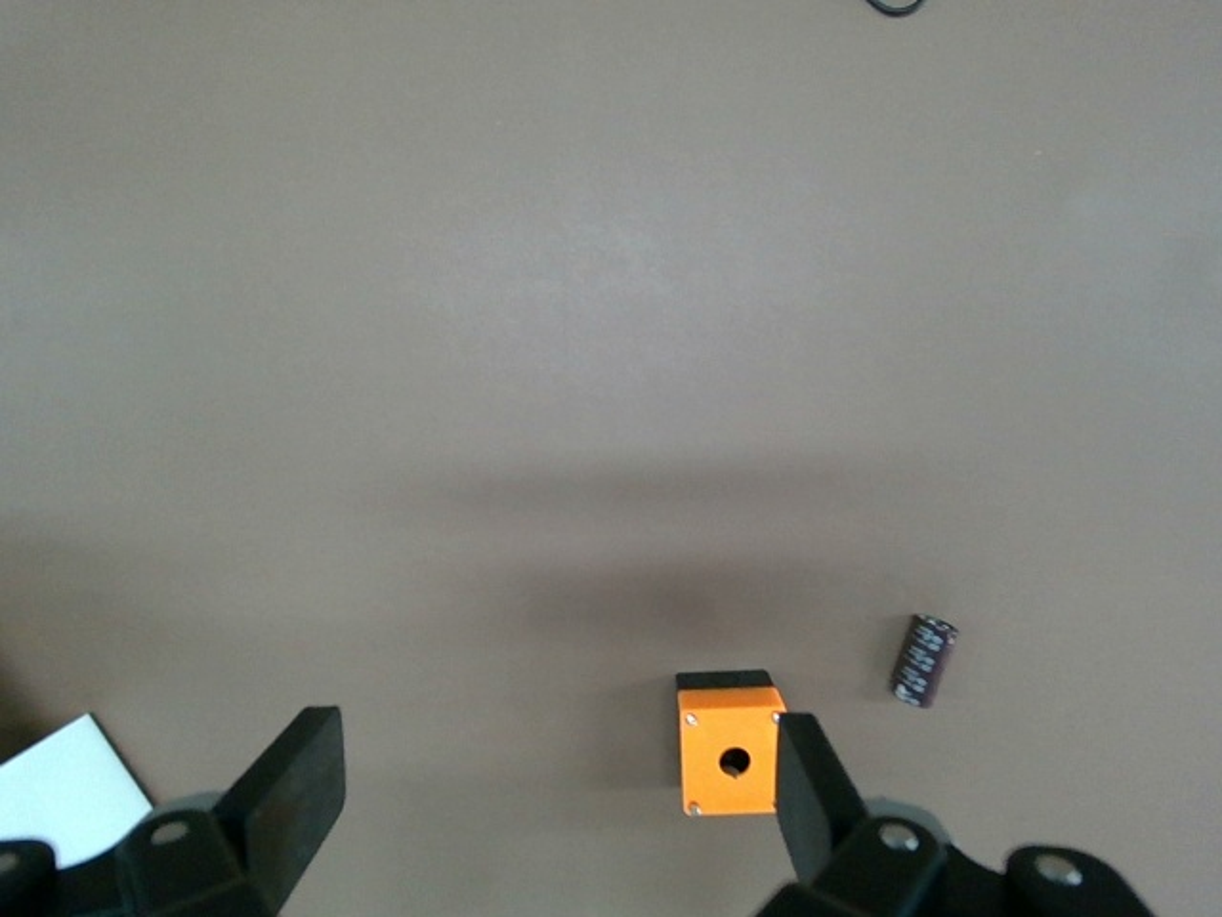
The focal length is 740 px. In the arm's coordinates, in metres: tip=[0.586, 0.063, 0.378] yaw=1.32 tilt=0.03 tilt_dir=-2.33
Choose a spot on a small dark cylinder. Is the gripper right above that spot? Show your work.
Small dark cylinder: pixel (927, 660)
Going straight down, the gripper lands at: (610, 489)
Offset right in the picture ≈ 0.229 m
Offset up in the picture ≈ -0.125 m
Picture right, in the arm's axes = (cos(yaw), sin(yaw)) = (cos(1.32), sin(1.32)) = (0.248, 0.969)
Picture up, in the arm's axes = (-sin(yaw), cos(yaw)) = (-0.969, 0.248)
Move = offset right × picture right + offset up × picture up = 0.229 × (0.248, 0.969) + (-0.125) × (-0.969, 0.248) = (0.178, 0.191) m
Target = tip + move = (0.586, 0.063) + (0.178, 0.191) = (0.764, 0.254) m
Distance to move = √(0.178² + 0.191²) = 0.261 m
Lined up (within 0.02 m)? 0.261 ≥ 0.02, so no
